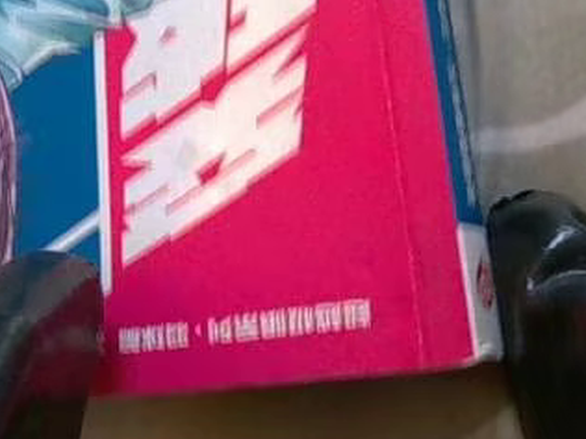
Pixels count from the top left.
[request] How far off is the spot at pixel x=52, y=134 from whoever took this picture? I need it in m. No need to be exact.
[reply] I'd estimate 0.12m.
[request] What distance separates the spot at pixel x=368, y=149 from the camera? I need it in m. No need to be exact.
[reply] Somewhere near 0.10m.
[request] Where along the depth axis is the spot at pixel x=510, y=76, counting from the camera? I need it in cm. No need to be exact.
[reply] 10cm, roughly.
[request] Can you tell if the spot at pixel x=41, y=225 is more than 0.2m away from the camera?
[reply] no
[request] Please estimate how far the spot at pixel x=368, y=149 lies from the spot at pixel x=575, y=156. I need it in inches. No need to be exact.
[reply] About 1in, straight-line.
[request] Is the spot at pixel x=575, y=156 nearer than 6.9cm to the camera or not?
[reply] no
